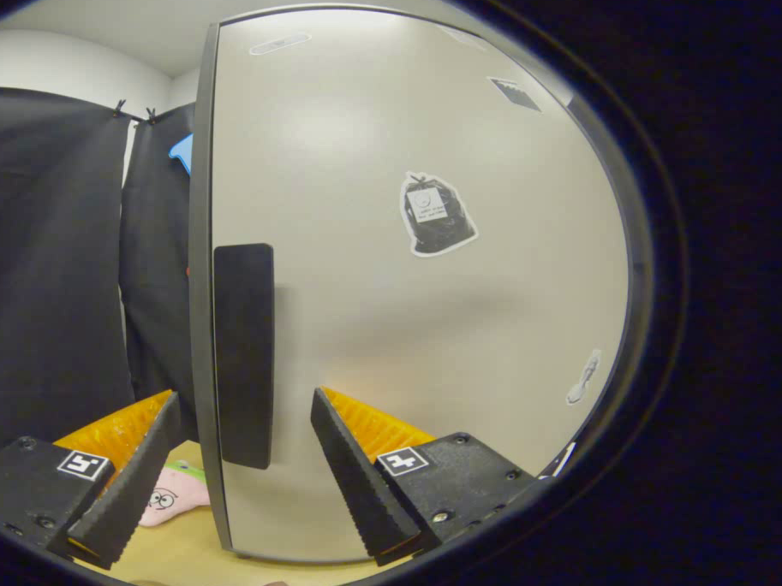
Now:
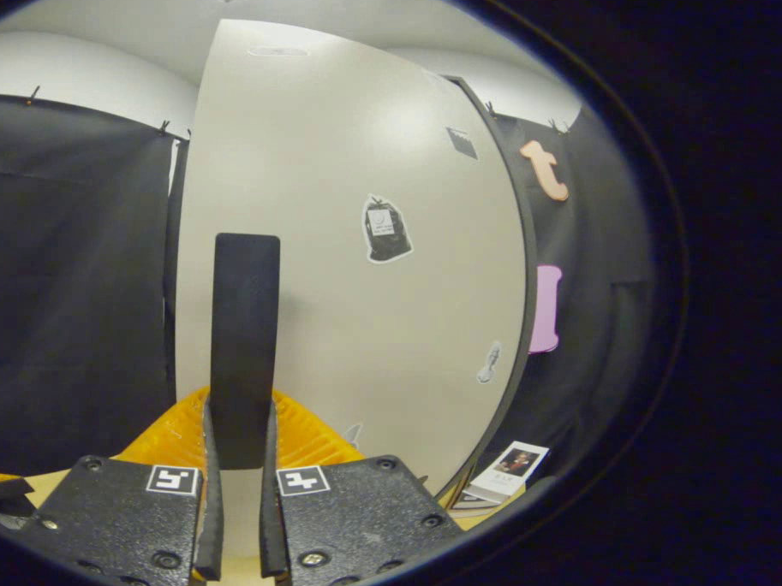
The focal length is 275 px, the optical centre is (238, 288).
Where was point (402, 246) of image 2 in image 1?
[460, 232]
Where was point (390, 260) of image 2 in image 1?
[443, 251]
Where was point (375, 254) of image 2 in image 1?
[422, 245]
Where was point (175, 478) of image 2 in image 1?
on the gripper
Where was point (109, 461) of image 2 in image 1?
on the gripper
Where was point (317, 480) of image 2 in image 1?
on the gripper
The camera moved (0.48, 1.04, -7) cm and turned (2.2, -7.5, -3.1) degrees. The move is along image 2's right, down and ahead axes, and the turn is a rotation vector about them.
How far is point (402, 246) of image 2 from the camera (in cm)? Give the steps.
In image 1: (460, 232)
Lens distortion: too large to triangulate
Estimated depth ≈ 15.0 cm
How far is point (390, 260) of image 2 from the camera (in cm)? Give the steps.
In image 1: (443, 251)
Lens distortion: too large to triangulate
Estimated depth ≈ 15.3 cm
